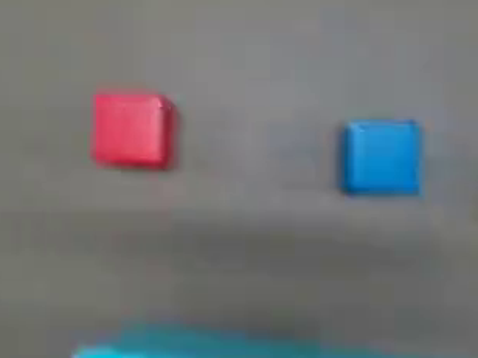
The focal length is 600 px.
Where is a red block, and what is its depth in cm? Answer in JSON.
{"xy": [132, 123], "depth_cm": 42.4}
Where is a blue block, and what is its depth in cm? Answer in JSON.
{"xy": [381, 149], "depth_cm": 41.9}
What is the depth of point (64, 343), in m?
0.496
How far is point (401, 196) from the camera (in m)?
0.470
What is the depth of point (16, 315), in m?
0.495
